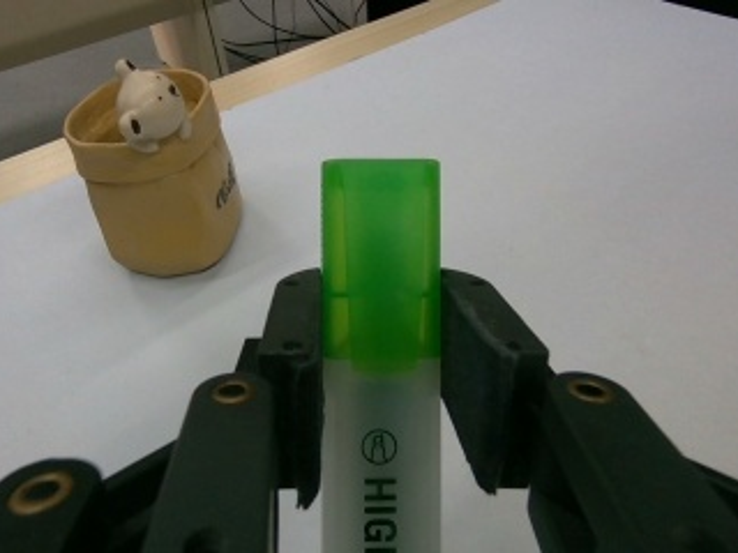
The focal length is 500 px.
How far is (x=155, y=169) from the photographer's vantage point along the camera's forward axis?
213 millimetres

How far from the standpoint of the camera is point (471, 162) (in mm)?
342

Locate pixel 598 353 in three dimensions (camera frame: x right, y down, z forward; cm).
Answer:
(10.7, 3.6, 24.0)

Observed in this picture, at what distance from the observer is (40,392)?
22.0cm

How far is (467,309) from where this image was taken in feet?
0.284

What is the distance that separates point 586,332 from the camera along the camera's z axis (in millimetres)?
248

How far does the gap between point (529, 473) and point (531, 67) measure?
0.414 meters

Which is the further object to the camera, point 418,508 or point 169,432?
point 169,432

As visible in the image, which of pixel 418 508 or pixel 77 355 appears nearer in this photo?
pixel 418 508

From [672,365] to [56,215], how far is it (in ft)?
1.150

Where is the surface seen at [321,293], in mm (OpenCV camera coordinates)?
(-9, 3, 93)

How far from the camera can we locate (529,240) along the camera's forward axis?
291 millimetres

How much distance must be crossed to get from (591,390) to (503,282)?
0.202 meters

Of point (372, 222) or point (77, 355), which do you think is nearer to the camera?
point (372, 222)

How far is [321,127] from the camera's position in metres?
0.371

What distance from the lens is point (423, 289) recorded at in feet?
0.304

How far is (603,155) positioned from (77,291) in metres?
0.338

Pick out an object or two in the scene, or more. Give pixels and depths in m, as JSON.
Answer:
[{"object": "green highlighter", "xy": [381, 266], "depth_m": 0.091}]
